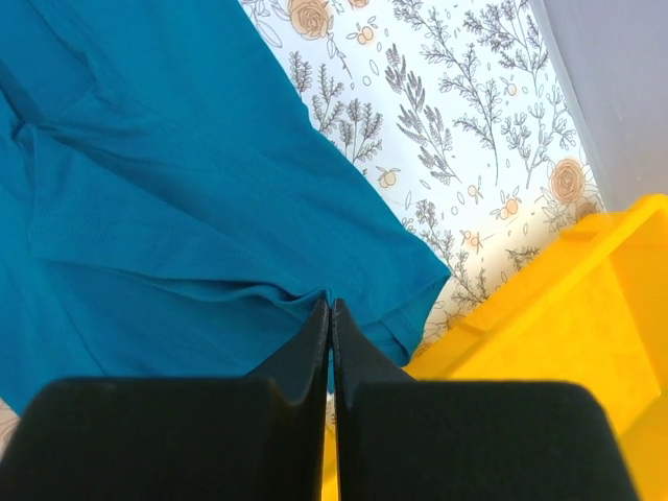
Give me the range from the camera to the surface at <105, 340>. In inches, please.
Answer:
9.5 in
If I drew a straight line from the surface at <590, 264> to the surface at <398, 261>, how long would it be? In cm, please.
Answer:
13.6 cm
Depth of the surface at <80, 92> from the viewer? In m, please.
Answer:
0.221 m
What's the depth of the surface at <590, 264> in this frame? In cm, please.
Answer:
28.8 cm
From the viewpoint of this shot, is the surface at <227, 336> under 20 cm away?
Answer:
no
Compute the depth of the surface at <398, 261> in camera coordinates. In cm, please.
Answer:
29.3 cm
